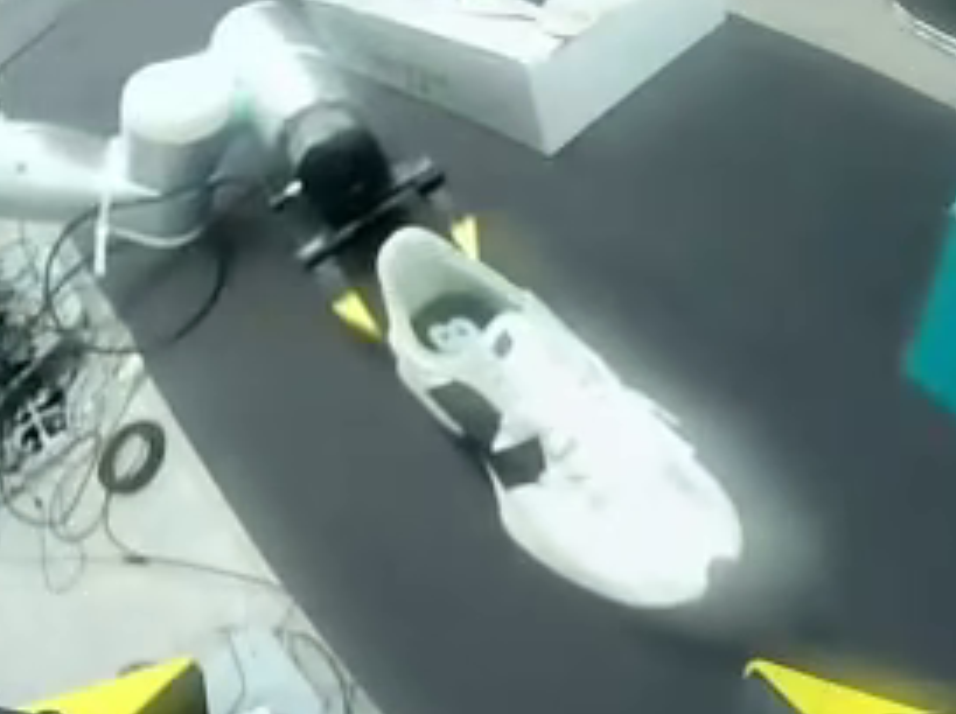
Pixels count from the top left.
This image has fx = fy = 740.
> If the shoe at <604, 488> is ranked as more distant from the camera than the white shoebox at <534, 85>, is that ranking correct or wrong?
Wrong
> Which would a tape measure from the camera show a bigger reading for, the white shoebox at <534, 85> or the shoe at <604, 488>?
The white shoebox
